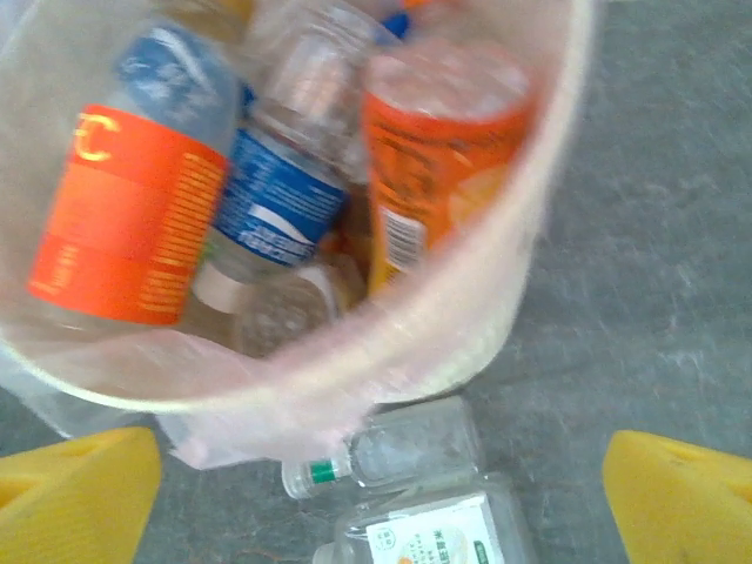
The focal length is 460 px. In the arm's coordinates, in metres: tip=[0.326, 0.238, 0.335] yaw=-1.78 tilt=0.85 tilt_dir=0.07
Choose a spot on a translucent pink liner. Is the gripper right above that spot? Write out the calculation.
Translucent pink liner: pixel (353, 388)
Spot straight below the gripper: (499, 446)
Error right in the image ≈ -0.021 m
Error up in the image ≈ 0.018 m
Image right, in the arm's axes = (cos(yaw), sin(yaw)) = (cos(-1.78), sin(-1.78)) = (-0.208, -0.978)
Image up, in the arm's axes = (-sin(yaw), cos(yaw)) = (0.978, -0.208)
Move = error right * image right + error up * image up = -0.021 * (-0.208, -0.978) + 0.018 * (0.978, -0.208) = (0.022, 0.017) m
New position = tip + move = (0.326, 0.238) + (0.022, 0.017) = (0.348, 0.255) m
Length of the move = sqrt(0.022^2 + 0.017^2) = 0.028 m
Lined up (within 0.02 m)? 0.028 >= 0.02, so no
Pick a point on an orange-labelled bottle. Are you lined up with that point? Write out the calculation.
Orange-labelled bottle: pixel (122, 212)
Spot straight below the gripper: (499, 446)
Error right in the image ≈ -0.109 m
Error up in the image ≈ 0.083 m
Image right, in the arm's axes = (cos(yaw), sin(yaw)) = (cos(-1.78), sin(-1.78)) = (-0.208, -0.978)
Image up, in the arm's axes = (-sin(yaw), cos(yaw)) = (0.978, -0.208)
Move = error right * image right + error up * image up = -0.109 * (-0.208, -0.978) + 0.083 * (0.978, -0.208) = (0.104, 0.089) m
New position = tip + move = (0.326, 0.238) + (0.104, 0.089) = (0.430, 0.327) m
Length of the move = sqrt(0.104^2 + 0.089^2) = 0.137 m
Lined up (within 0.02 m)? 0.137 >= 0.02, so no
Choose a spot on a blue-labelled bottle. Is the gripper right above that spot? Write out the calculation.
Blue-labelled bottle: pixel (277, 199)
Spot straight below the gripper: (499, 446)
Error right in the image ≈ -0.072 m
Error up in the image ≈ 0.108 m
Image right, in the arm's axes = (cos(yaw), sin(yaw)) = (cos(-1.78), sin(-1.78)) = (-0.208, -0.978)
Image up, in the arm's axes = (-sin(yaw), cos(yaw)) = (0.978, -0.208)
Move = error right * image right + error up * image up = -0.072 * (-0.208, -0.978) + 0.108 * (0.978, -0.208) = (0.121, 0.048) m
New position = tip + move = (0.326, 0.238) + (0.121, 0.048) = (0.447, 0.286) m
Length of the move = sqrt(0.121^2 + 0.048^2) = 0.130 m
Lined up (within 0.02 m)? 0.130 >= 0.02, so no
